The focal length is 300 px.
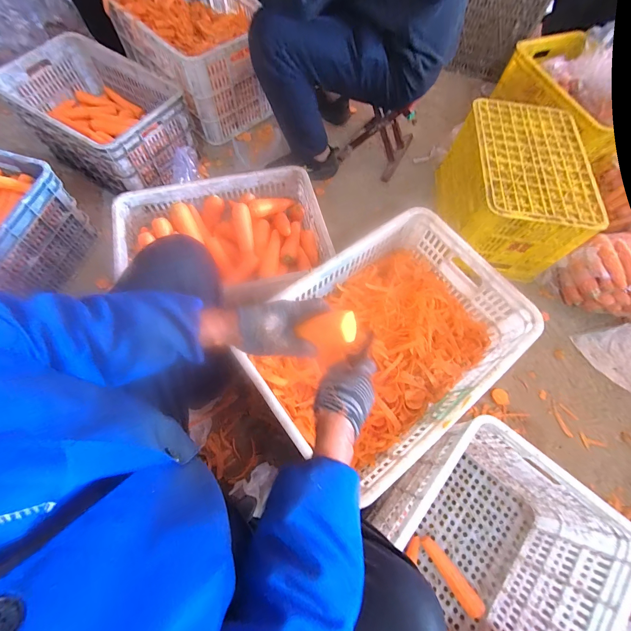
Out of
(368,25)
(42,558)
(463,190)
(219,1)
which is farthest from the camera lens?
(219,1)

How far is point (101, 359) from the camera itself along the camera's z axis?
0.34 metres

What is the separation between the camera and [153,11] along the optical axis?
115.9 cm

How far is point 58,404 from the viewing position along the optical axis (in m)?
0.24

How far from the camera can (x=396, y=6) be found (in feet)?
2.48

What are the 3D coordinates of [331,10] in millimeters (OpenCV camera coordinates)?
(40, -771, 762)

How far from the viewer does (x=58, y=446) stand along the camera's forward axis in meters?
0.20

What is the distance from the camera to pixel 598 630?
0.53 m

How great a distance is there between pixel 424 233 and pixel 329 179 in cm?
54.0

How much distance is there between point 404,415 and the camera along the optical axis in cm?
70.5

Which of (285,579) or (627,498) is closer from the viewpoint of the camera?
(285,579)

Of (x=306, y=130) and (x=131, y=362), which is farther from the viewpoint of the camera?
(x=306, y=130)

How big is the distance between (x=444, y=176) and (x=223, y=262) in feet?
3.24

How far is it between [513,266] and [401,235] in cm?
50.5

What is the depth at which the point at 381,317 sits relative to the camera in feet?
2.64

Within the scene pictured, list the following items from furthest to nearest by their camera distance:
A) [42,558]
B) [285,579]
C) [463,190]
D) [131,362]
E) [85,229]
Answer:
1. [463,190]
2. [85,229]
3. [131,362]
4. [285,579]
5. [42,558]

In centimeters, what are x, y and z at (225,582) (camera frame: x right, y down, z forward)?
(-7.3, 21.6, 24.3)

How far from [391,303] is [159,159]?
3.133 ft

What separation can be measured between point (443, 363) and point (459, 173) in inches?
32.40

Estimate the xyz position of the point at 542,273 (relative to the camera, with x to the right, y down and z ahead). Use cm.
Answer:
(84.6, -15.4, 112.0)

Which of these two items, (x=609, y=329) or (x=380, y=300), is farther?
(x=609, y=329)

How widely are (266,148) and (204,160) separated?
0.960 ft

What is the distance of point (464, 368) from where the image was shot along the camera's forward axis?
0.79 meters
